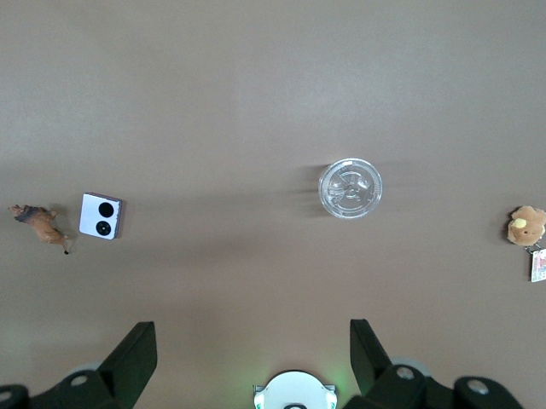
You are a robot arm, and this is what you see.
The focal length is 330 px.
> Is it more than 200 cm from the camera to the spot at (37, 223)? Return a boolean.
False
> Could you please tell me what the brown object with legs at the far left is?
It is a small toy animal figure.
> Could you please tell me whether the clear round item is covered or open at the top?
Open at the top
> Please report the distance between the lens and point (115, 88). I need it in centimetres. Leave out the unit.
62.9
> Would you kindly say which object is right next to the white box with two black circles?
The small brown animal figure is next to the white box, on its left.
